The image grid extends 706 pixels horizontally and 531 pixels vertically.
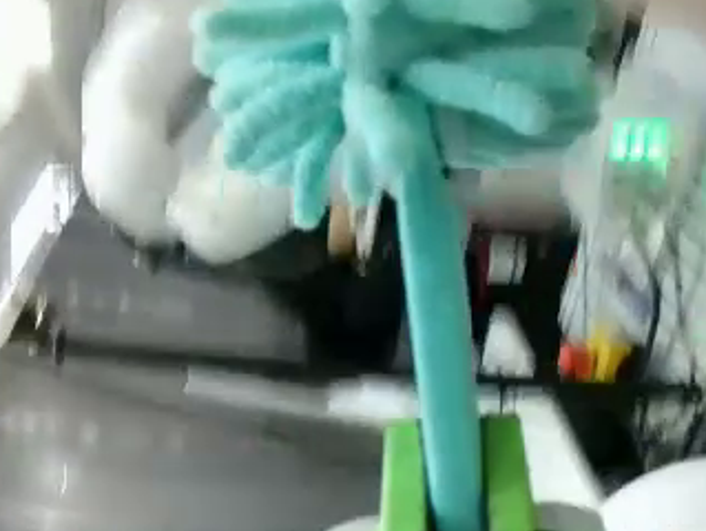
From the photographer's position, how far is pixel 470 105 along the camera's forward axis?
123mm

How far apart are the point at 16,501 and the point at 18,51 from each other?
2.44m

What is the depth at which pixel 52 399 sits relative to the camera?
3644 mm

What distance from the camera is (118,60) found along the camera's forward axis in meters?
0.93

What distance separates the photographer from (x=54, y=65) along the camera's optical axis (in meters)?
4.88

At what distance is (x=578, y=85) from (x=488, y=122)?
0.02 meters

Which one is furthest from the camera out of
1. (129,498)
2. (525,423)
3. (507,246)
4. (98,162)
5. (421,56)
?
(129,498)

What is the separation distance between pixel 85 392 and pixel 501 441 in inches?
154.16

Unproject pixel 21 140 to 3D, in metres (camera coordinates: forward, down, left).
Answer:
(4.424, -0.711, 1.977)

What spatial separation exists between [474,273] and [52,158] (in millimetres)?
3809

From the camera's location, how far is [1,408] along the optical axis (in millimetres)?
3488

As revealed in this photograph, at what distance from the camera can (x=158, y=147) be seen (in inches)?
35.76

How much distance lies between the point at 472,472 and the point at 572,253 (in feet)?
7.68

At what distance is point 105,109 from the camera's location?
0.91 m

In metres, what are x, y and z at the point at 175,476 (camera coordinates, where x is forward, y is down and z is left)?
(3.506, 0.961, 0.816)

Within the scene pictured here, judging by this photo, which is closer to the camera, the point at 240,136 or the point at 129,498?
the point at 240,136

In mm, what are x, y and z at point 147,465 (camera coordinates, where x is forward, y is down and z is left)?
(3503, 913, 948)

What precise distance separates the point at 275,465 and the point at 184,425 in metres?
0.48

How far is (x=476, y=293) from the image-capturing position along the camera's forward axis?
2.34m

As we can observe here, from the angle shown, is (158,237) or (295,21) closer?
(295,21)

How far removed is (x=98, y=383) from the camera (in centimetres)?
377.7

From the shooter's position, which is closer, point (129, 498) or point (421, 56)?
point (421, 56)

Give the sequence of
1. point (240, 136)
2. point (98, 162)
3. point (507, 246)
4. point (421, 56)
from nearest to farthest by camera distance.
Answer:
point (421, 56), point (240, 136), point (98, 162), point (507, 246)
